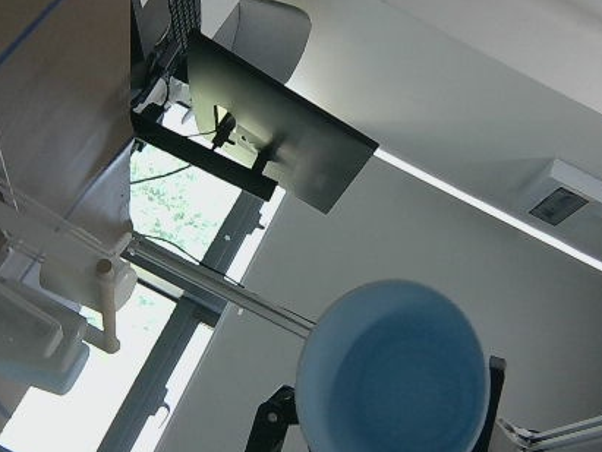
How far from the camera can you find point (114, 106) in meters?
0.91

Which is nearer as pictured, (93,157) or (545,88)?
(93,157)

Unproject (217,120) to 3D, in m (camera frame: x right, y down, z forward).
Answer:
(-0.150, -0.190, 1.215)

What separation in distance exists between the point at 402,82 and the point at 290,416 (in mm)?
2304

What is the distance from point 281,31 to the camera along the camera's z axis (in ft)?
7.44

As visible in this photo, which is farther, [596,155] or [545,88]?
[596,155]

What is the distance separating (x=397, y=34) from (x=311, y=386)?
218.0cm

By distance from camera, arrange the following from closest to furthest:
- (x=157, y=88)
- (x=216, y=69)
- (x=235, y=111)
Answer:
(x=216, y=69), (x=235, y=111), (x=157, y=88)

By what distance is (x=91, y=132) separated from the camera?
2.875 ft

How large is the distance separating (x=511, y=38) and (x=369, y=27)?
0.48m

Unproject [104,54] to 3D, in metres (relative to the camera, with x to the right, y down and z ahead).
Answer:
(-0.231, -0.201, 0.789)

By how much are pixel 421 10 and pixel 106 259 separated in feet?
6.34

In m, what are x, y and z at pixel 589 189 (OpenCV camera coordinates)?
(1.059, -0.135, 2.504)

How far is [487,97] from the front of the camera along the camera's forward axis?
7.908ft

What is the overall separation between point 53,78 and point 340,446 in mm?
534

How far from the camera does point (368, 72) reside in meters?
2.56

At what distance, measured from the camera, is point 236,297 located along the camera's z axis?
1354mm

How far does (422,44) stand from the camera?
2333 mm

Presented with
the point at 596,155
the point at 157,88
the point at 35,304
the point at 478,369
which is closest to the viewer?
the point at 478,369

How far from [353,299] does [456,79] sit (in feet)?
7.30

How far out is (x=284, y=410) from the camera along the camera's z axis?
0.35m

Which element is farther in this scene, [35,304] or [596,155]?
[596,155]

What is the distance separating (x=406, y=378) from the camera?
0.34 meters
